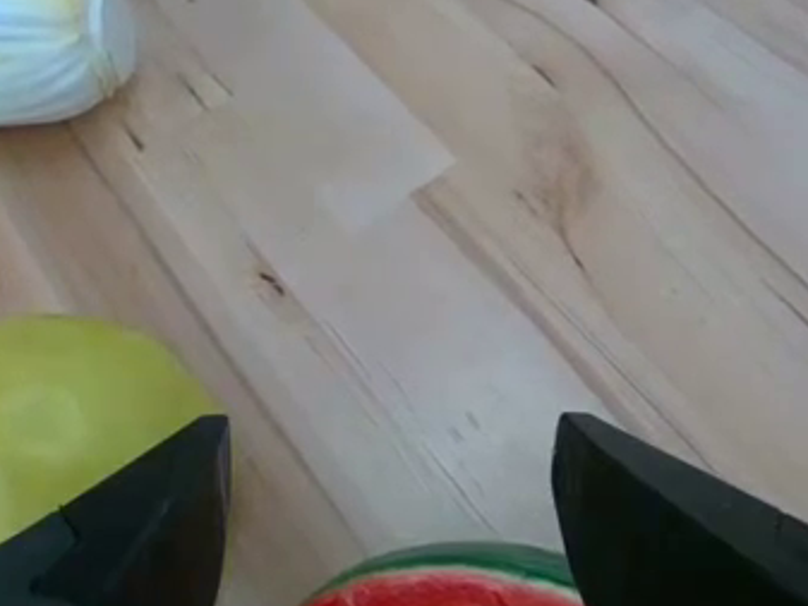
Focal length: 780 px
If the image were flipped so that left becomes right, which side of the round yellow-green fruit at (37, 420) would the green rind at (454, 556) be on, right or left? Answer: left
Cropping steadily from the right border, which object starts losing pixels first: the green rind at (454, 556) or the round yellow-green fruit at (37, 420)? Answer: the green rind
